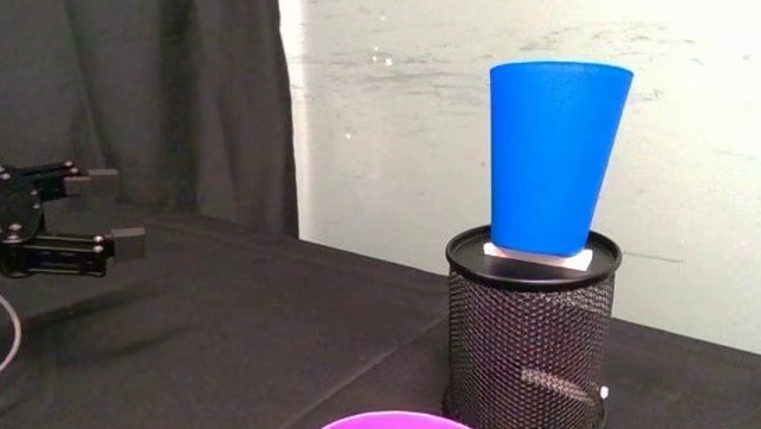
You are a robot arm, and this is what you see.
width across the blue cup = 0.050 m
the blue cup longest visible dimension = 0.083 m
